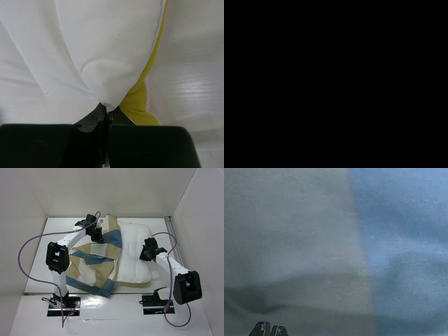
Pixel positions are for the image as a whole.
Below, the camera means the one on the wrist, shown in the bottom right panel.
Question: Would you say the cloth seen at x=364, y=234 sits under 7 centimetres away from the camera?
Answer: No.

